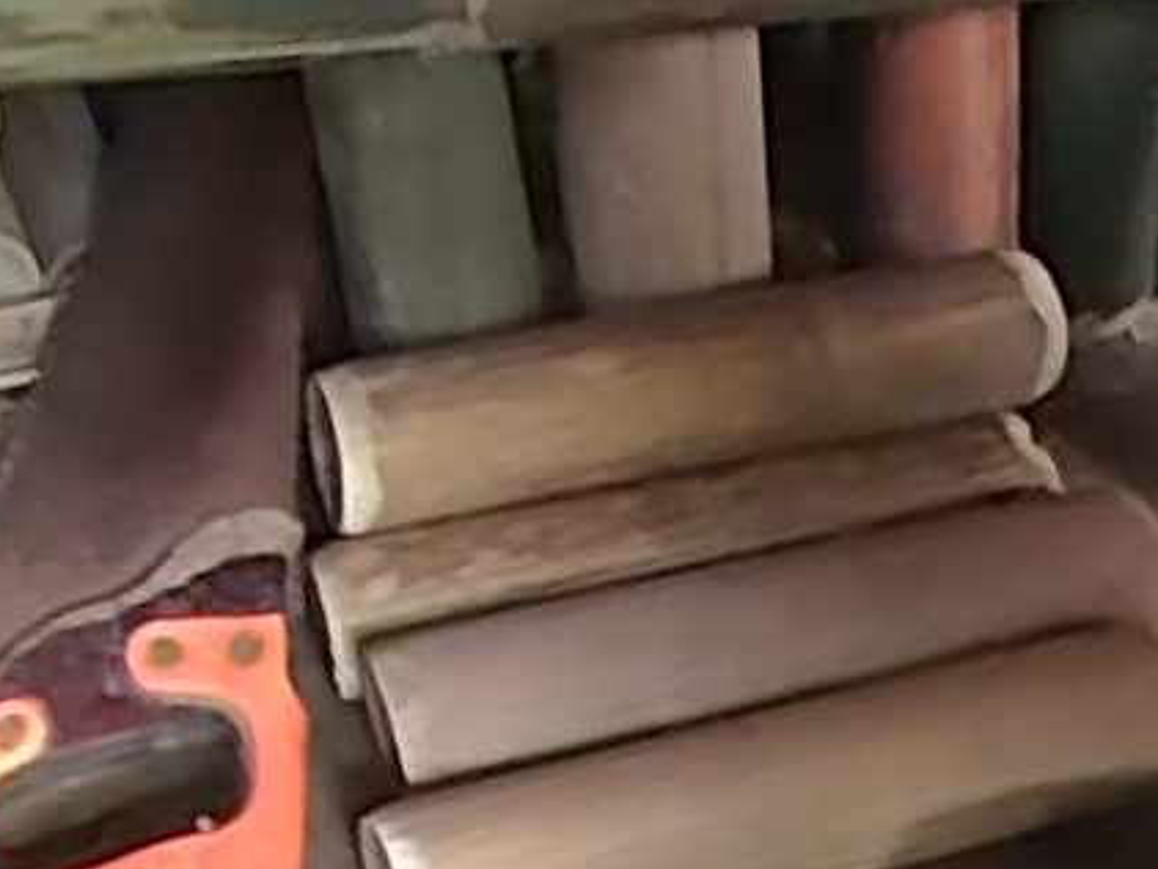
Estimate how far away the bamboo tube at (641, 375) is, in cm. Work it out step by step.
Endpoints: (310, 457), (1063, 311)
Physical size ≈ 26.8 cm
Size in pixels = √((1063 − 310)² + (457 − 311)²) = 767 px
Focal length ≈ 2000 px
Distance = focal length × physical size ÷ size in pixels = 2000 × 26.8 ÷ 767 = 69.9 cm
